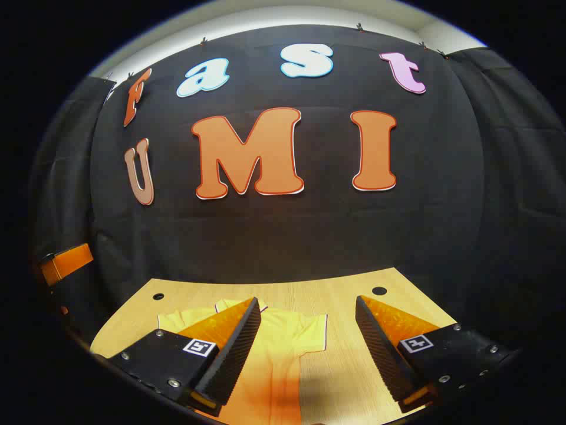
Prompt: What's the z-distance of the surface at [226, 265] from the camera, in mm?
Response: Looks like 663 mm.

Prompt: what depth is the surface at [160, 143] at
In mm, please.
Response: I'd estimate 558 mm.

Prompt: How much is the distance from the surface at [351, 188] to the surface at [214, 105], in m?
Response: Just about 0.550 m.

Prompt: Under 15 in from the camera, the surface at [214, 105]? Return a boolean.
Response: false

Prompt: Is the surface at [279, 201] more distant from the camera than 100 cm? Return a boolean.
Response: false

